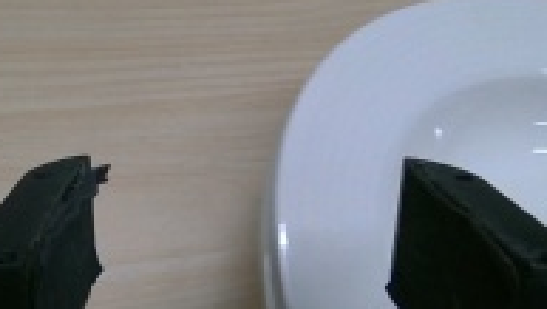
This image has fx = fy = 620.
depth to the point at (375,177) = 163 millimetres.
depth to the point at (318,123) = 163 millimetres.
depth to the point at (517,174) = 212 millimetres.
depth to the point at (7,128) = 188 millimetres.
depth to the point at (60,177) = 93 millimetres.
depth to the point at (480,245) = 83 millimetres.
